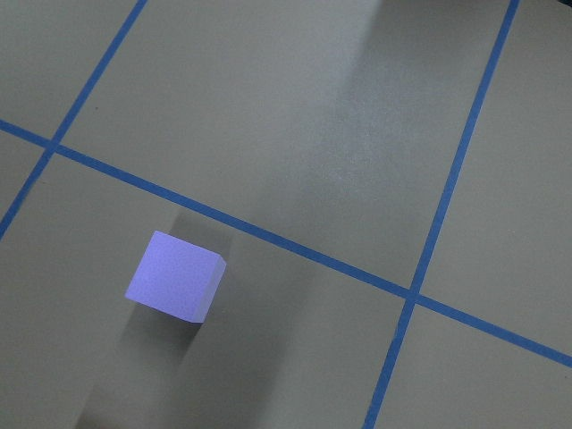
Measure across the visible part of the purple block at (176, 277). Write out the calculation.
True size ≈ 6.1 cm
Edge pixels: (162, 312), (190, 243)
Size in pixels = √((190 − 162)² + (312 − 243)²) = 74 px
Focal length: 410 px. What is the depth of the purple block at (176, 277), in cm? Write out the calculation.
Depth = focal length × true size ÷ size in pixels = 410 × 6.1 ÷ 74 = 33.8 cm
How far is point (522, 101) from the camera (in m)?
0.467
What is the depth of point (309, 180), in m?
0.434
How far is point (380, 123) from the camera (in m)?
0.453
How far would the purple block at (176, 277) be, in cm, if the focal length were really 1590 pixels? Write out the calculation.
Depth = focal length × true size ÷ size in pixels = 1590 × 6.1 ÷ 74 = 131.1 cm
